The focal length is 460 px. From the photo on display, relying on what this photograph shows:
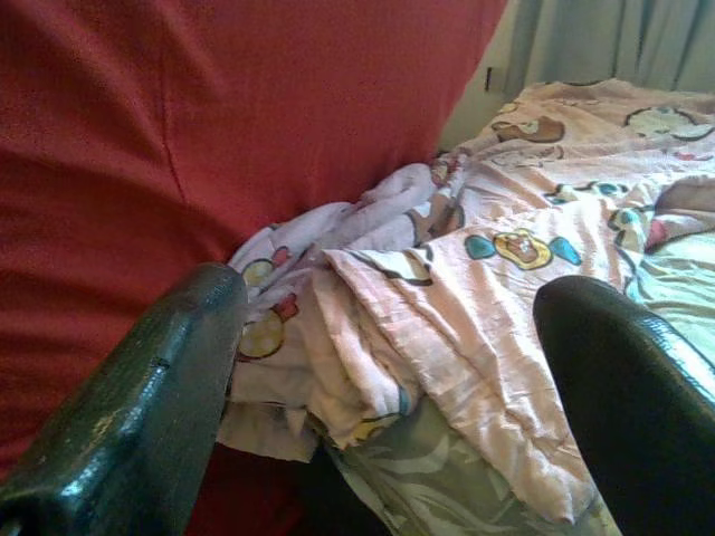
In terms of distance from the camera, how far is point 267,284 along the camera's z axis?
0.553 m

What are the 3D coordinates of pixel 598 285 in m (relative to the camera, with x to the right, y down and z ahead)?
(0.046, 0.003, 0.087)

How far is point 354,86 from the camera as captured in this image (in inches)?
21.93

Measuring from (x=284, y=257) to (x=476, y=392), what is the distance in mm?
284

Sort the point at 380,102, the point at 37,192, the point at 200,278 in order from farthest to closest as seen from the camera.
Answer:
1. the point at 380,102
2. the point at 37,192
3. the point at 200,278

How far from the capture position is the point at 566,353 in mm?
89

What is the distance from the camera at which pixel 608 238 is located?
599 mm

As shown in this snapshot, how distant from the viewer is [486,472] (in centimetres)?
42.4

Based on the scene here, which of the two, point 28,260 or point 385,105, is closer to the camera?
point 28,260

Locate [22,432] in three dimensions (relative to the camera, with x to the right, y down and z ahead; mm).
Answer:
(-298, 144, 404)

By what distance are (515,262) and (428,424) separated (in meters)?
0.230

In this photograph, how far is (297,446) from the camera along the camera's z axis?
20.33 inches

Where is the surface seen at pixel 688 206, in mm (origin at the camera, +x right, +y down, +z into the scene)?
(523, -102, 709)

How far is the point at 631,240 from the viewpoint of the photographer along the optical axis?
0.586 meters

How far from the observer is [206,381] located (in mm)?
78

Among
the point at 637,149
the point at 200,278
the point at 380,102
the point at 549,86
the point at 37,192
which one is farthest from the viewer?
the point at 549,86

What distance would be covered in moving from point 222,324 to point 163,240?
393mm

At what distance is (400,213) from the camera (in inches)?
24.83

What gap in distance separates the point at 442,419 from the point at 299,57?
1.263 ft

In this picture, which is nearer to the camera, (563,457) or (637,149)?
(563,457)

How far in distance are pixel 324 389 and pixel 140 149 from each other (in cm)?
27.4

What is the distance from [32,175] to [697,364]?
365 mm

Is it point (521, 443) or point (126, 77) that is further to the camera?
point (521, 443)
